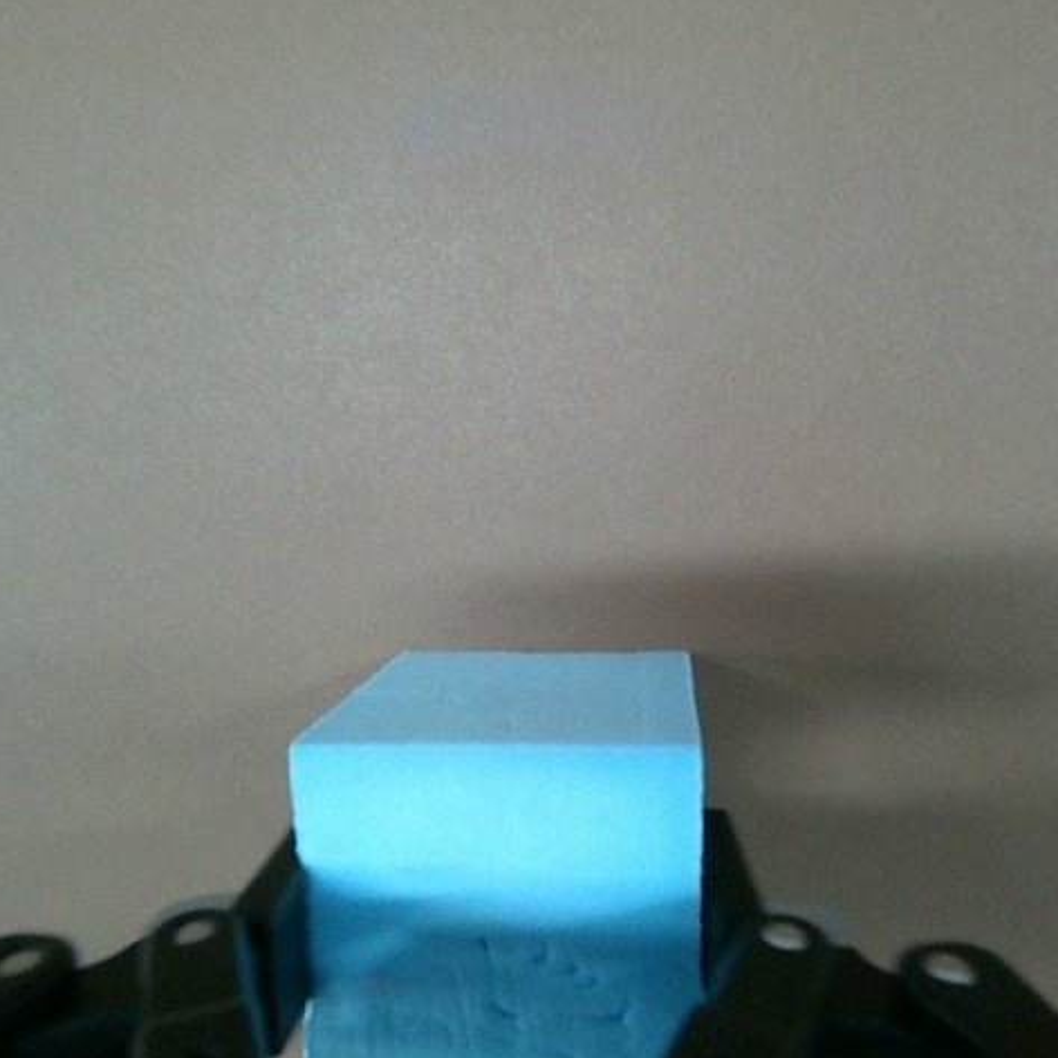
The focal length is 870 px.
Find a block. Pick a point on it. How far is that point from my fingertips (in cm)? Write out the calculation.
Where the fingertips would meet: pixel (522, 848), depth: about 16.4 cm
Block: pixel (500, 803), depth: about 12.2 cm
Ahead = object depth - fingertip depth = 12.2 - 16.4 = -4.2 cm
Right of the fingertips: about 0.0 cm
Down from the fingertips: about -2.2 cm
Distance = sqrt(ahead^2 + right^2 + down^2) = sqrt((-4.2)^2 + 0.0^2 + (-2.2)^2) = 4.7 cm
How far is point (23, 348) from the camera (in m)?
0.186
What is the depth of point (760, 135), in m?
0.170
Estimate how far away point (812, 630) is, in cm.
17.6
